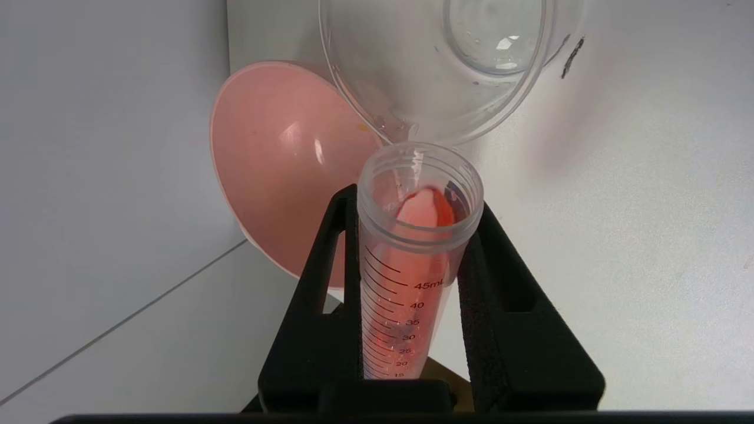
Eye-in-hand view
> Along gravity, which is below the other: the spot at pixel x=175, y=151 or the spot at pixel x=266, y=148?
the spot at pixel x=266, y=148
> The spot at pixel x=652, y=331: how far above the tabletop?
0.0 cm
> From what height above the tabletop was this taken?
23.2 cm
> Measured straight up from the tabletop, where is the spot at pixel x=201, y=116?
3.3 cm
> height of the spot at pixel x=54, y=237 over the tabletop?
16.1 cm
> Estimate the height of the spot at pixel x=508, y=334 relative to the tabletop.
17.6 cm
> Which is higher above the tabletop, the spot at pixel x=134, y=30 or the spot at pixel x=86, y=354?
the spot at pixel x=86, y=354
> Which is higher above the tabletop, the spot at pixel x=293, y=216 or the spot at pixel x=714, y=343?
the spot at pixel x=293, y=216
